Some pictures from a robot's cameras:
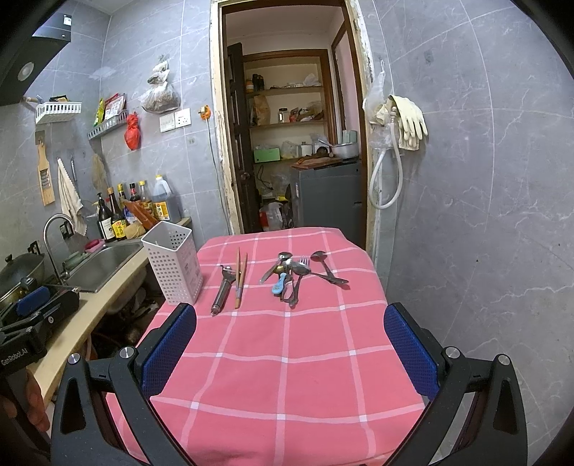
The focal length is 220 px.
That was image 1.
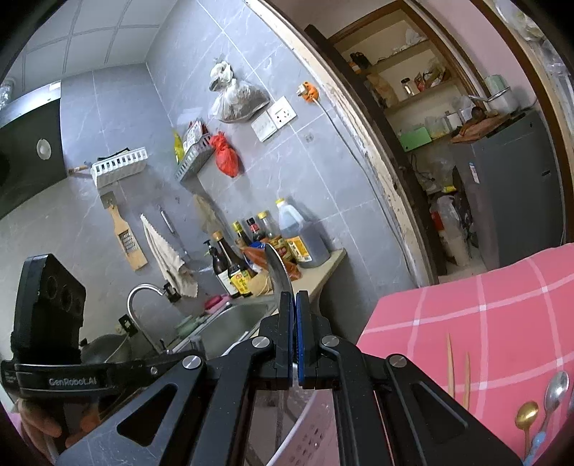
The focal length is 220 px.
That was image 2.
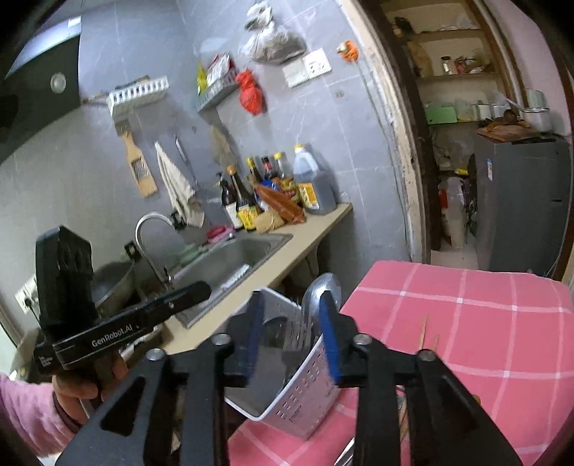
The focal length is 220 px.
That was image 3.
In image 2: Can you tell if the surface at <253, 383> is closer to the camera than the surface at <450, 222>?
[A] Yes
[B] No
[A]
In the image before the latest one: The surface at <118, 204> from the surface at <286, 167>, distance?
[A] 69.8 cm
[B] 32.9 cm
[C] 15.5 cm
[A]
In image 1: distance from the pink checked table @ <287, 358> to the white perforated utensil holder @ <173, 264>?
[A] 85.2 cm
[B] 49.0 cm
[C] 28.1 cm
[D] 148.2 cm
[C]
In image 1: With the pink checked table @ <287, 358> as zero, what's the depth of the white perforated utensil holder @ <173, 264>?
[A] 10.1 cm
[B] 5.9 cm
[A]
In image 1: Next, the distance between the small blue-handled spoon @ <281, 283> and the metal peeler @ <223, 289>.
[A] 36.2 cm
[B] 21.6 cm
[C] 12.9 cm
[C]
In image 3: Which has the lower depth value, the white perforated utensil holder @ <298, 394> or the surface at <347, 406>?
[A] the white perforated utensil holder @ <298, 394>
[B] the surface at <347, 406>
[A]
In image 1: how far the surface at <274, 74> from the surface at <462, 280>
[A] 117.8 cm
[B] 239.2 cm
[B]
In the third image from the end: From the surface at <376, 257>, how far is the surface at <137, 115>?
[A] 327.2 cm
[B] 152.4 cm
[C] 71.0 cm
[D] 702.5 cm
[B]
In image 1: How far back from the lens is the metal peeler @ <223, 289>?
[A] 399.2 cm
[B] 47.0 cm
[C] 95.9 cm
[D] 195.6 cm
[B]
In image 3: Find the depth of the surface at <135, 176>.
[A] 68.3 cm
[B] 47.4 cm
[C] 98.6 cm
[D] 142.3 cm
[A]
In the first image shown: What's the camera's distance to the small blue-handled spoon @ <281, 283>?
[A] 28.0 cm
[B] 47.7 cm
[B]
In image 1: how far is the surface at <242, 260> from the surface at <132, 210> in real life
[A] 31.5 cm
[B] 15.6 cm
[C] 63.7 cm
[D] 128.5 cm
[C]
